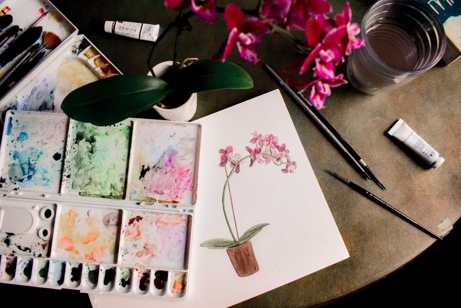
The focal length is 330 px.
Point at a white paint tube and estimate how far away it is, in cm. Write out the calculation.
Position in the image: (133, 30)
Edge pixels: (104, 26), (158, 33)
Span in pixels = √((158 − 104)² + (33 − 26)²) = 54 px
Actual span ≈ 7.0 cm
Depth = focal length × actual span ÷ span in pixels = 330 × 7.0 ÷ 54 = 42.8 cm
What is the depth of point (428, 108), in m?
0.427
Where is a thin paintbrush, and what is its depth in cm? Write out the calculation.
Position in the image: (381, 203)
Edge pixels: (327, 169), (440, 238)
Span in pixels = √((440 − 327)² + (238 − 169)²) = 132 px
Actual span ≈ 16.5 cm
Depth = focal length × actual span ÷ span in pixels = 330 × 16.5 ÷ 132 = 41.2 cm
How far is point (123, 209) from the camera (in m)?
0.393
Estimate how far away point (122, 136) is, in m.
0.400
